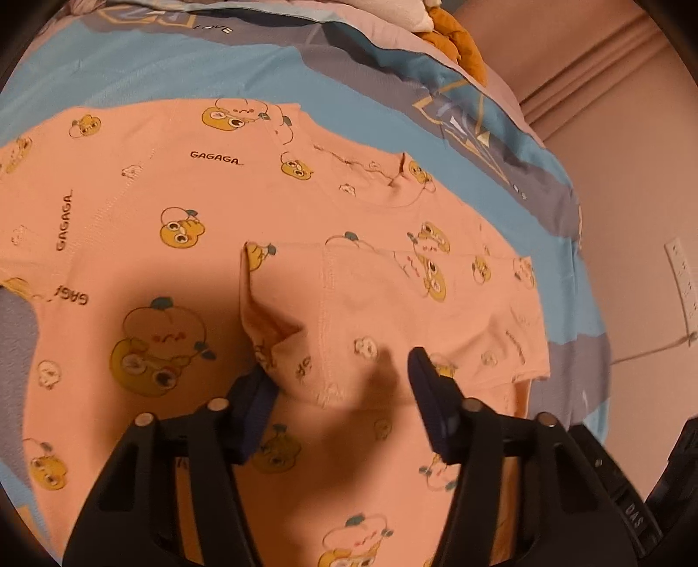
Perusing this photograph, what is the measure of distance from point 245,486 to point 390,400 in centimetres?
8.6

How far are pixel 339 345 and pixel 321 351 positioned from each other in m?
0.011

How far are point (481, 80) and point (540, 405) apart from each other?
0.726 m

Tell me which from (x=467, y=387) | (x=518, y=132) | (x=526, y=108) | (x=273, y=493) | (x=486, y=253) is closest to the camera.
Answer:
(x=273, y=493)

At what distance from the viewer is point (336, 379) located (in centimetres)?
12.5

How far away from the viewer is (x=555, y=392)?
0.243 m

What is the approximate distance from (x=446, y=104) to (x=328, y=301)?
0.459 metres

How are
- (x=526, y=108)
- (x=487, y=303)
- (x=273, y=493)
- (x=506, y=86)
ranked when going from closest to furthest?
(x=273, y=493)
(x=487, y=303)
(x=506, y=86)
(x=526, y=108)

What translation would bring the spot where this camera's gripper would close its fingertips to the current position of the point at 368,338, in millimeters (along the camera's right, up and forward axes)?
(10, 6, 12)

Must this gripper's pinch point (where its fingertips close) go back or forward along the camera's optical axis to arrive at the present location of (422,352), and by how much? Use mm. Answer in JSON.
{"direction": "back", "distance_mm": 22}

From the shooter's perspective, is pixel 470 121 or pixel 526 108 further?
pixel 526 108

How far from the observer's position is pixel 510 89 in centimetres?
81.1

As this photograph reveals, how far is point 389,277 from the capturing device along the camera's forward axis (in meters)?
0.164

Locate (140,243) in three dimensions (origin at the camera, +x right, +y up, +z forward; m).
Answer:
(-0.100, 0.020, 0.098)

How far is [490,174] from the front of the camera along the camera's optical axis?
0.363 meters

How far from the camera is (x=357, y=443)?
117mm

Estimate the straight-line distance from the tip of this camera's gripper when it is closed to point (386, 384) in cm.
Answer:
2.8

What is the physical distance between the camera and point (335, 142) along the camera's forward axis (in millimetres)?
194

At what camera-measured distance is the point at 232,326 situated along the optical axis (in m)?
0.111

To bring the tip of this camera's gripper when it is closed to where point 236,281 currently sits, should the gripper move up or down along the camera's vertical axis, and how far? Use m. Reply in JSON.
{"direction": "up", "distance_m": 0.037}

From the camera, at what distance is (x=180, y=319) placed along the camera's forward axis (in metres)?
0.100

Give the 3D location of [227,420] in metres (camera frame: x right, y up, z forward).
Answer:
(-0.038, -0.042, 0.069)

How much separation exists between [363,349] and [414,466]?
7.7 cm

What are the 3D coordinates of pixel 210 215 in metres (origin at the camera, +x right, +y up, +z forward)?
(-0.072, 0.036, 0.122)

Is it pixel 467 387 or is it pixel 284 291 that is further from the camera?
pixel 467 387

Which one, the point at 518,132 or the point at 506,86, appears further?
the point at 506,86

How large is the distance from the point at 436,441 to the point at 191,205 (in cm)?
15.1
